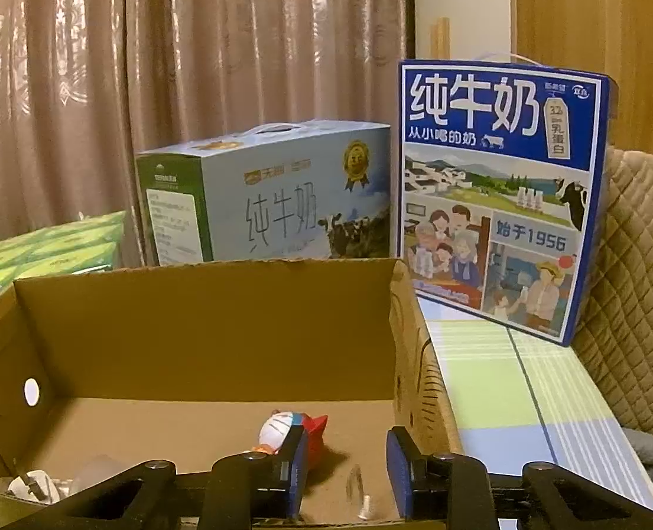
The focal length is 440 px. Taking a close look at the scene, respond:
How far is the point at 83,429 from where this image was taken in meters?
0.331

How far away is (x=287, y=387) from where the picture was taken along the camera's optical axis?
35.4 cm

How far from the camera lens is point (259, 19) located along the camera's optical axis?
3.894 ft

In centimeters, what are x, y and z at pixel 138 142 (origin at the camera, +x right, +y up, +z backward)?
(-58.3, 39.7, -126.3)

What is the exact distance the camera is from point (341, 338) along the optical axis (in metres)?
0.334

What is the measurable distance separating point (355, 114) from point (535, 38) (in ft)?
2.944

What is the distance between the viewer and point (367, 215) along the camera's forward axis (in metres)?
0.532

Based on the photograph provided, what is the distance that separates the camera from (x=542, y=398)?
347 millimetres

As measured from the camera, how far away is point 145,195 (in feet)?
1.396

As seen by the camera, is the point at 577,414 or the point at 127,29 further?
the point at 127,29

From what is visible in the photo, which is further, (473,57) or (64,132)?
(64,132)

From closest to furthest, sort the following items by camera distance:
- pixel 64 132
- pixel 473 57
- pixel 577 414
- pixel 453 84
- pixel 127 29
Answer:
pixel 577 414, pixel 453 84, pixel 473 57, pixel 127 29, pixel 64 132

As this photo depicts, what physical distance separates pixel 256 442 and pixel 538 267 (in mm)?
318

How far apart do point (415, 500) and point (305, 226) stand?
1.252 ft

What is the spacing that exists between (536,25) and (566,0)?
0.208 feet

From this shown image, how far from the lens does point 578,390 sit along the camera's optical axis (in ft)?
1.149

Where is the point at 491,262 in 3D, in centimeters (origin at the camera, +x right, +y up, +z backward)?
(17.6, 0.6, -45.1)
